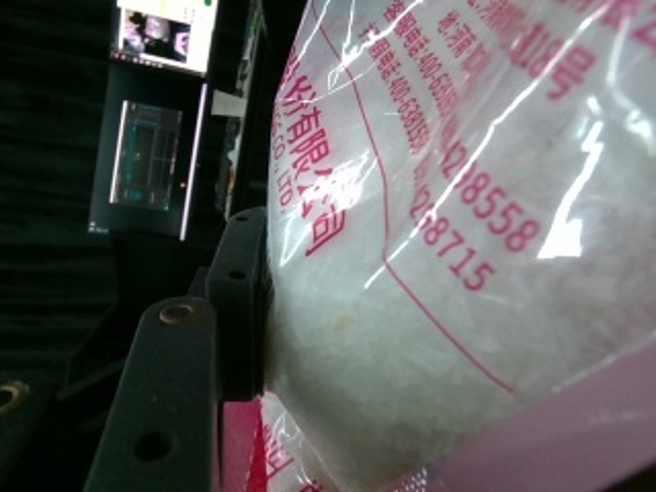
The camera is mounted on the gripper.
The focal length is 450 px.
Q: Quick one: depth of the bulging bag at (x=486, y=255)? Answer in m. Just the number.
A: 0.068
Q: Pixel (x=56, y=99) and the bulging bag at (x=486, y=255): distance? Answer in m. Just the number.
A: 2.244
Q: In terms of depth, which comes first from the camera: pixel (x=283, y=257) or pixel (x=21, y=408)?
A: pixel (x=21, y=408)
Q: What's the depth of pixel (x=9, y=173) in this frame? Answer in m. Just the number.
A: 1.875
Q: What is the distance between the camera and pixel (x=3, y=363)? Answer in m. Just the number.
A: 2.021
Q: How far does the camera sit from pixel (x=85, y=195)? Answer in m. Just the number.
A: 1.954
